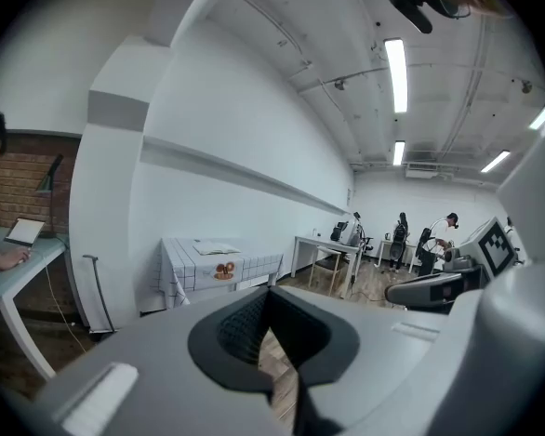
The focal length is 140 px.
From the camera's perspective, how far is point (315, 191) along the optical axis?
236.3 cm

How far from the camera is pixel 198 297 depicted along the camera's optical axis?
3.885 ft

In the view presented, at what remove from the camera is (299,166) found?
1.964 meters

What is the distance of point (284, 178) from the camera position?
67.17 inches

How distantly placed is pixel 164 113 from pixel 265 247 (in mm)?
1314

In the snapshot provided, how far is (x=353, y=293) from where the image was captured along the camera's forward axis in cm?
183.7

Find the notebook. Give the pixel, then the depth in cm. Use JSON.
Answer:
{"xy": [216, 248], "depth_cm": 92.4}

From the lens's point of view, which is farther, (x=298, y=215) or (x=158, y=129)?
(x=298, y=215)

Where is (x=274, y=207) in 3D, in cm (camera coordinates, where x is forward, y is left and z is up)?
(184.3, -3.0, 13.6)

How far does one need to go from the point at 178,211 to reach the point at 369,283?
10.209 ft

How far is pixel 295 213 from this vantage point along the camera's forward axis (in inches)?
87.20

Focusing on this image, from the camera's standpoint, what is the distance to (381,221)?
3.940 meters

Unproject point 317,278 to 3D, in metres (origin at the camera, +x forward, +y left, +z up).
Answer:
(2.367, -0.821, -1.097)

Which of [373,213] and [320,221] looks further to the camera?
[373,213]

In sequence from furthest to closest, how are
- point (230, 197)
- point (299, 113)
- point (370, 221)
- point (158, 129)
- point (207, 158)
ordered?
point (370, 221)
point (299, 113)
point (230, 197)
point (207, 158)
point (158, 129)

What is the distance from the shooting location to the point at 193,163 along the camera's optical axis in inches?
41.23

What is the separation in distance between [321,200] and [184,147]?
93.53 inches

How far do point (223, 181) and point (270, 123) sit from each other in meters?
0.888
